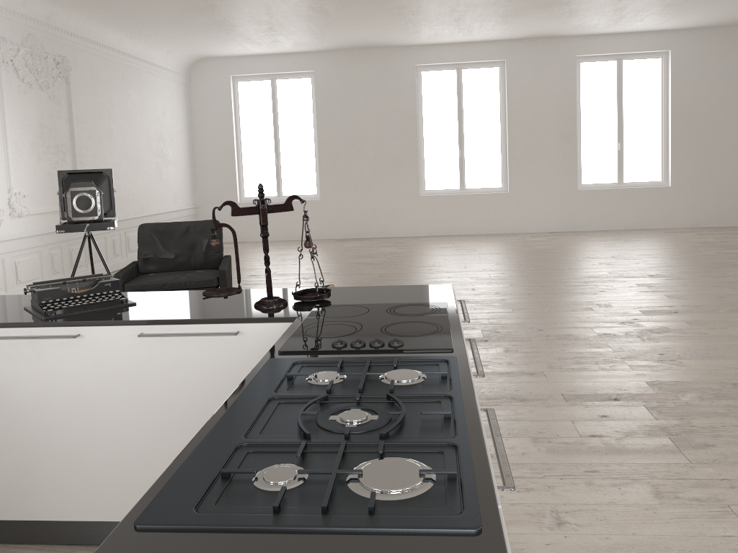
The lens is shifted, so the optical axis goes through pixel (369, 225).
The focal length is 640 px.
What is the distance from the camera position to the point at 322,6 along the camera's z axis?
30.6 feet

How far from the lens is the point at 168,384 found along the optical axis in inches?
93.4

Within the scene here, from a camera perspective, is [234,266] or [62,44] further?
[234,266]

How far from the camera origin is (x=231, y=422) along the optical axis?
1.33 meters

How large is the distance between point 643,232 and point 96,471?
11.4 meters

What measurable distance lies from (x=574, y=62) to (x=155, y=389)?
38.7ft

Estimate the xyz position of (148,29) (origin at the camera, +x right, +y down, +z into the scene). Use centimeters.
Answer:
(-359, -318, 1034)

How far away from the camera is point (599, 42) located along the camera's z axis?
12.4 metres

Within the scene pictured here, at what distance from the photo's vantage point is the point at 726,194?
12413 mm

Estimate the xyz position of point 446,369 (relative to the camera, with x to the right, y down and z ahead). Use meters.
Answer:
(0.20, 0.37, 1.63)

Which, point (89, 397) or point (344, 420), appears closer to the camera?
point (344, 420)

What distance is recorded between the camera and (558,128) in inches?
496

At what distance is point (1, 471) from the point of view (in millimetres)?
2470

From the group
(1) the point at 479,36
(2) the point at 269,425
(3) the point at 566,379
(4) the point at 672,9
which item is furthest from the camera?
(1) the point at 479,36

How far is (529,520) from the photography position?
2.51 meters

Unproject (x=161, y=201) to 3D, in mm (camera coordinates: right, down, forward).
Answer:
(-3796, -446, 11671)

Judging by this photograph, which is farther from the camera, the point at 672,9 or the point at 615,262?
the point at 672,9

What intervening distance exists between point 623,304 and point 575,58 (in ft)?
25.1

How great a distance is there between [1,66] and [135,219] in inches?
145

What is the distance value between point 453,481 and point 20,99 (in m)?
8.18

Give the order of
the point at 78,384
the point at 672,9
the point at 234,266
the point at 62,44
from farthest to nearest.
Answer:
the point at 672,9, the point at 234,266, the point at 62,44, the point at 78,384

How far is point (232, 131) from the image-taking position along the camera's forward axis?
43.3 feet

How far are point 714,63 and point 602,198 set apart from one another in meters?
3.28
